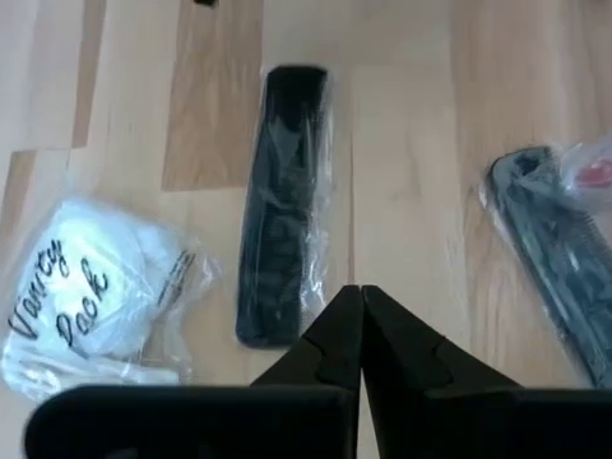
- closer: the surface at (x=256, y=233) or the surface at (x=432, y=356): The surface at (x=432, y=356)
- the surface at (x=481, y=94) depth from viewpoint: 17.4 centimetres
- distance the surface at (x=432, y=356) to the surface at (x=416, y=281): 10.0 centimetres
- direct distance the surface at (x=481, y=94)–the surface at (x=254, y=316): 13.4 centimetres
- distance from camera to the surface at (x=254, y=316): 17.2 centimetres
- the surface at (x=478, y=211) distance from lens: 16.4 centimetres
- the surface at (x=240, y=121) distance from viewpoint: 19.6 centimetres
